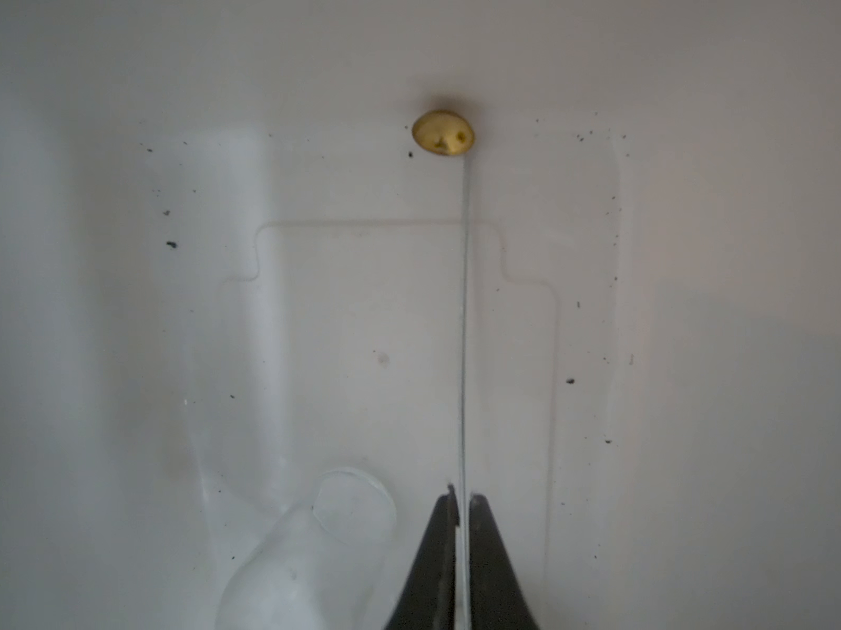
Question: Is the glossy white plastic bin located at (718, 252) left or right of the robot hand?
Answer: Right.

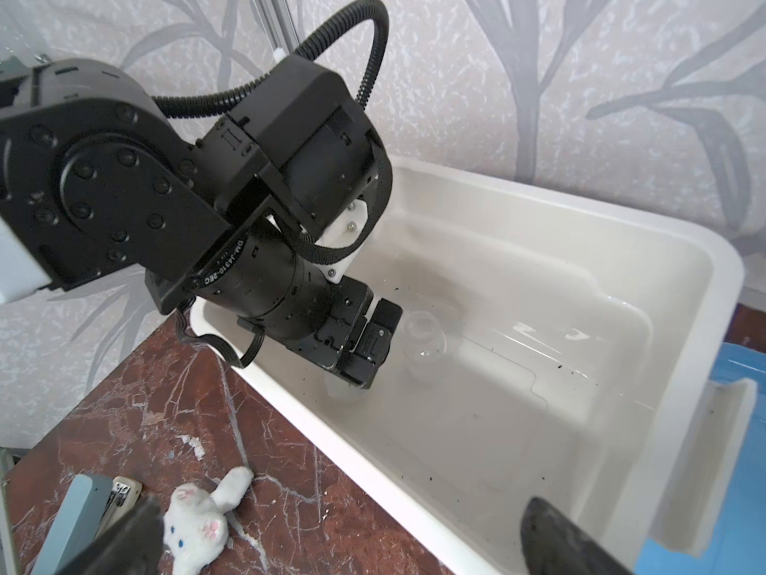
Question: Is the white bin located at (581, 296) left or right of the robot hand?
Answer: Right.

